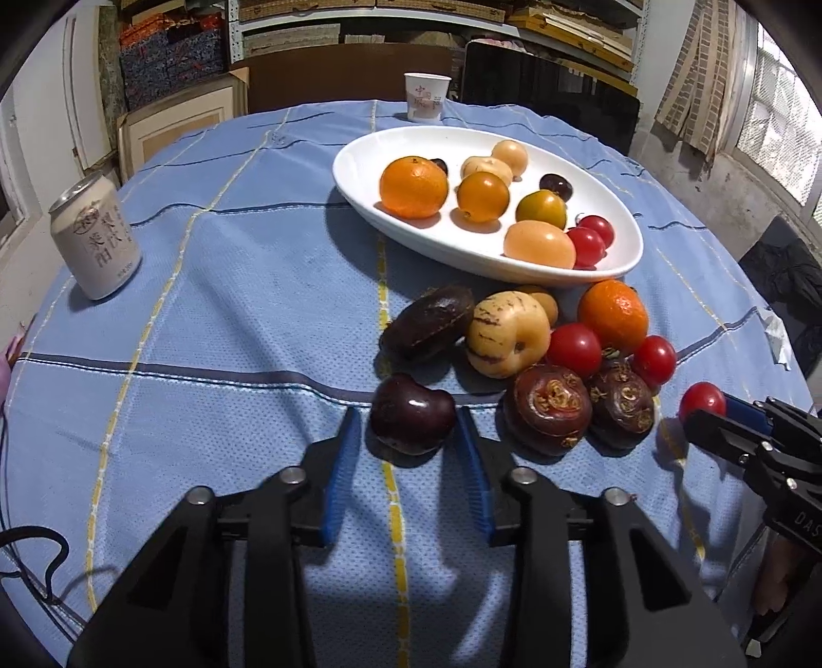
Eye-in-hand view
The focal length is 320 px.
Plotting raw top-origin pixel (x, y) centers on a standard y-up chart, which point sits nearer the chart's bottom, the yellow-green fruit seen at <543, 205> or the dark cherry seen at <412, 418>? the yellow-green fruit
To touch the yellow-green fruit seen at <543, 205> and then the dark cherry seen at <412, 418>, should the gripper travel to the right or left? left
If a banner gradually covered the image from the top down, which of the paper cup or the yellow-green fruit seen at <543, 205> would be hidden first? the paper cup
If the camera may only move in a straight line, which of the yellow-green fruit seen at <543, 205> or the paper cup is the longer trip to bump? the paper cup
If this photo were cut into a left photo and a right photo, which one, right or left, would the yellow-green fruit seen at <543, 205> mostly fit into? right
